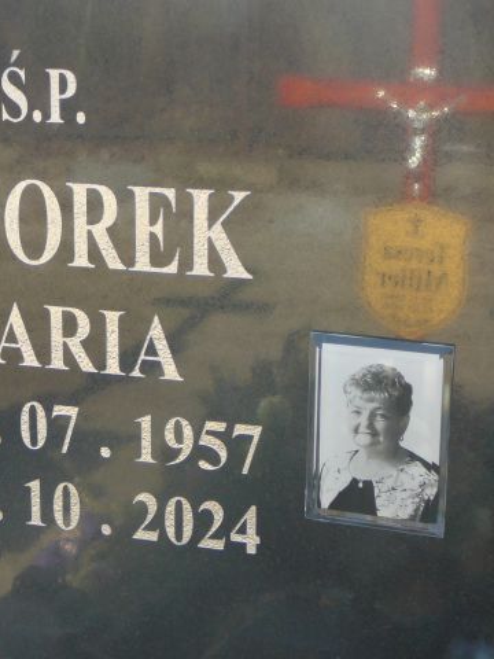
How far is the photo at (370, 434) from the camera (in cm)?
145.9
